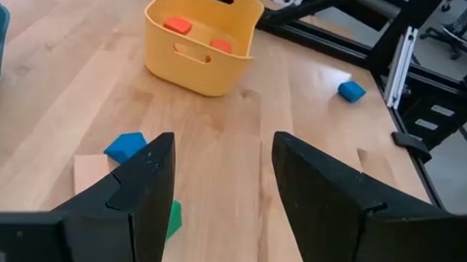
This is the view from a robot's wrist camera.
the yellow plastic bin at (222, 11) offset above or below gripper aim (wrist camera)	up by 0.8cm
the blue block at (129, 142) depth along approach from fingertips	17.0cm
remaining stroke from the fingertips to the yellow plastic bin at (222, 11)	44.5cm
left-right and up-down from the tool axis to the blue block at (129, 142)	left by 7.0cm, then down by 8.8cm
